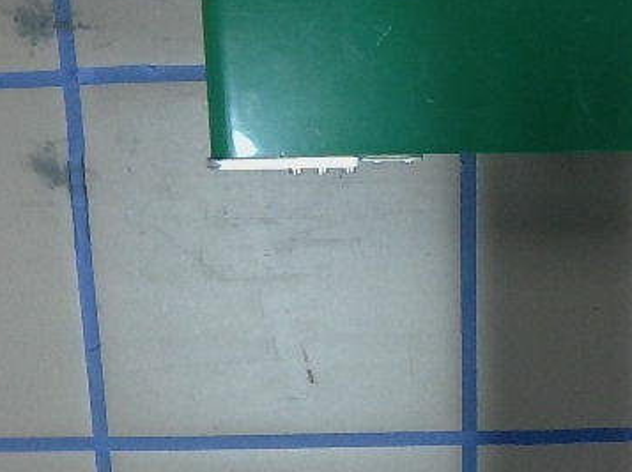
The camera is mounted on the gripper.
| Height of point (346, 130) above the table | 71 mm |
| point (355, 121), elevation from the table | 71 mm |
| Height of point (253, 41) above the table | 68 mm |
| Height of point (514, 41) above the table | 69 mm |
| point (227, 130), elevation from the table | 70 mm |
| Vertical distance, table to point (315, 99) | 70 mm |
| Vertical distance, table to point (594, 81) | 71 mm |
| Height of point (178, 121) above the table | 0 mm |
